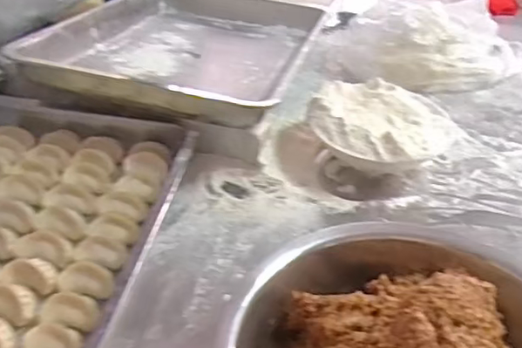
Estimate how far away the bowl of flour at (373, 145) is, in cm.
71.0
